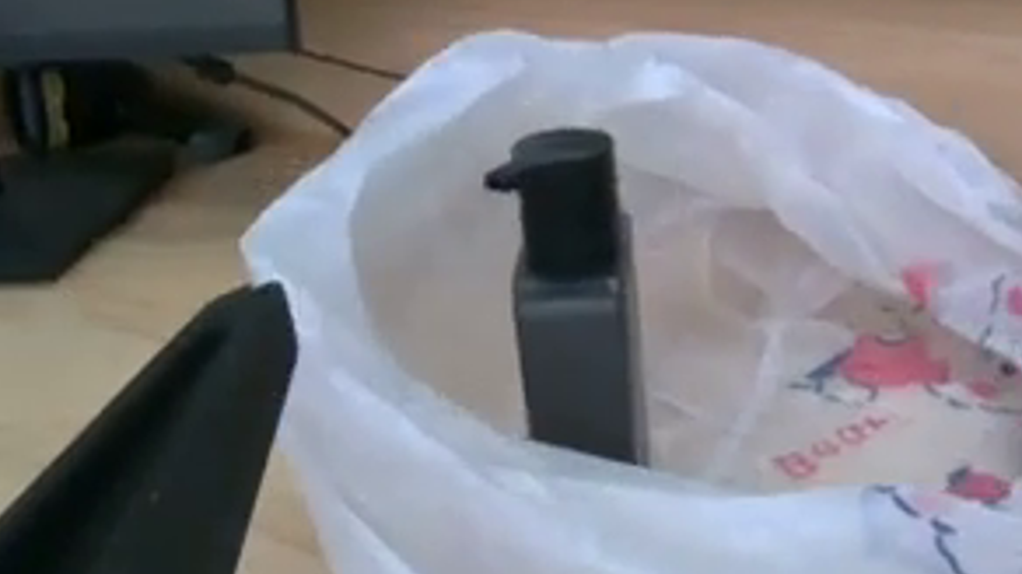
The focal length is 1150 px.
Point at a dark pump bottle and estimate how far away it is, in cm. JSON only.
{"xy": [575, 309], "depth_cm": 34.5}
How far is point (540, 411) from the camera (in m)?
0.357
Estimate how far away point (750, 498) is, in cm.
33.1
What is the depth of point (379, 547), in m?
0.314
